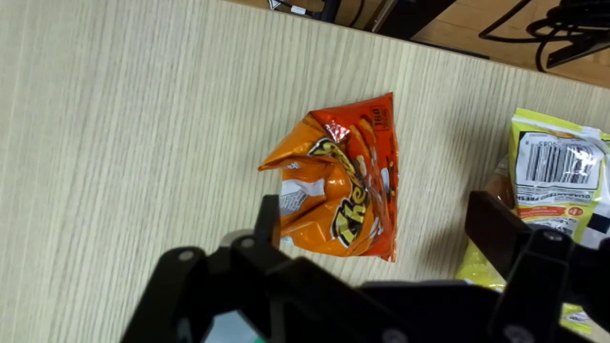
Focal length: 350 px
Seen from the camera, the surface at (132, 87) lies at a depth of 24 cm.
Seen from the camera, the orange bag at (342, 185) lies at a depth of 20 cm.
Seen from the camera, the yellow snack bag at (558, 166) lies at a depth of 20 cm.
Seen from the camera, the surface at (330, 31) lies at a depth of 24 cm.
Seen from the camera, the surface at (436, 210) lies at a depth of 26 cm.
